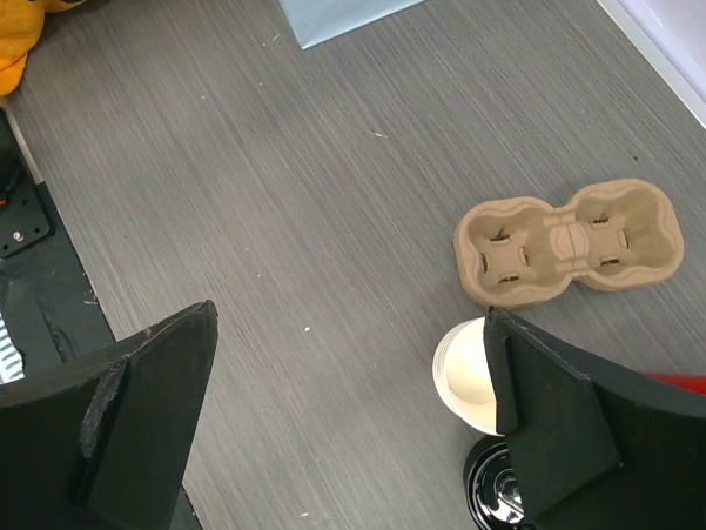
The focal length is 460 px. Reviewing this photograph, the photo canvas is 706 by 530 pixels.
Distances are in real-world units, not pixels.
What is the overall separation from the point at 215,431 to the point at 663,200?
0.511 meters

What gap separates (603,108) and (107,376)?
60.2 centimetres

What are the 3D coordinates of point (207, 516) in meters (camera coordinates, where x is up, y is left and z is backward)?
(-0.256, 0.148, -0.468)

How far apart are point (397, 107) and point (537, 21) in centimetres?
21.0

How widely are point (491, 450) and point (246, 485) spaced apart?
0.249 m

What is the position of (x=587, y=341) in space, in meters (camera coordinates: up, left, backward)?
(-0.081, -0.249, -0.483)

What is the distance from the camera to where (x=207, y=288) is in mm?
516

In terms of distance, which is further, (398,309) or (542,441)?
(398,309)

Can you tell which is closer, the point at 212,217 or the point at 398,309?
the point at 398,309

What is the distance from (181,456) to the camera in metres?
0.121

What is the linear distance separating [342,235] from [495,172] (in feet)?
0.625

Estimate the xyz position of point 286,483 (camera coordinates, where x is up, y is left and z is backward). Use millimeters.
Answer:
(-224, 68, -471)

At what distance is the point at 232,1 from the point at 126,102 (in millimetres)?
189

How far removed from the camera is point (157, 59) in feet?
1.904

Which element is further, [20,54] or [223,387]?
[20,54]

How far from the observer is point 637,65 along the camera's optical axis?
545 mm

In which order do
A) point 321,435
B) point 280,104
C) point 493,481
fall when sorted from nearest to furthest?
point 493,481
point 321,435
point 280,104

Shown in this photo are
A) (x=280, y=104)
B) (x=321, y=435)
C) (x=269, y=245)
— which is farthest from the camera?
(x=280, y=104)

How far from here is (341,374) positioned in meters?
0.490

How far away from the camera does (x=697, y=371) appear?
0.471m

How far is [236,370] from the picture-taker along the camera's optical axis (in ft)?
1.628

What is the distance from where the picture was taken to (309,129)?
0.549 metres

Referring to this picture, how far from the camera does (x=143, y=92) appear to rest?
0.572 meters
